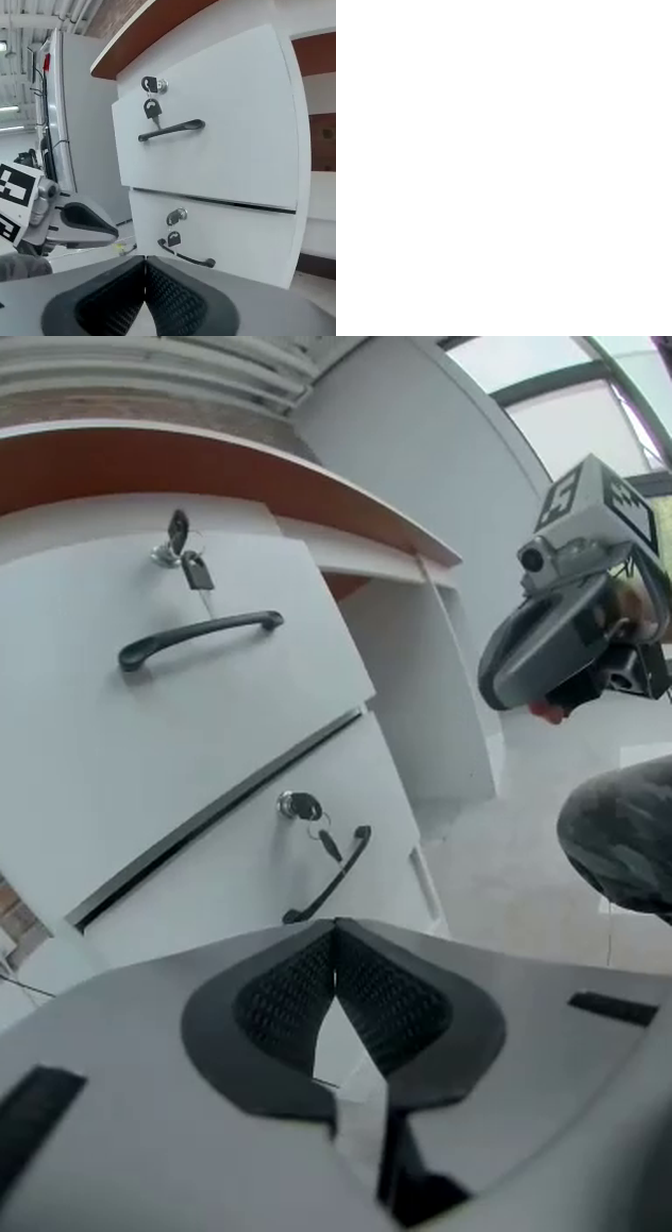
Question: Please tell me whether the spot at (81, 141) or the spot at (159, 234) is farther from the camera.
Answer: The spot at (81, 141)

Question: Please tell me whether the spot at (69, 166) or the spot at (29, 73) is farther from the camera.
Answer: The spot at (29, 73)

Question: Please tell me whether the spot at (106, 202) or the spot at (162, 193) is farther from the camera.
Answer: The spot at (106, 202)

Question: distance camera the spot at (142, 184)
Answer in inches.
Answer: 11 inches

